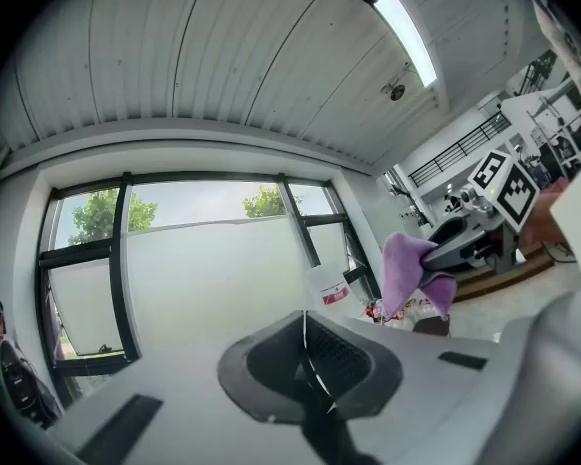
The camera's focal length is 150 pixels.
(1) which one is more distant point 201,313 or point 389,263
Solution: Point 201,313, I'd say.
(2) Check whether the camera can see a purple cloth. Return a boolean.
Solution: True
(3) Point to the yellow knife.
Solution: The camera can't see the yellow knife from here.
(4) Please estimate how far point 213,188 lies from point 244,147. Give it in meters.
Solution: About 0.54 m.
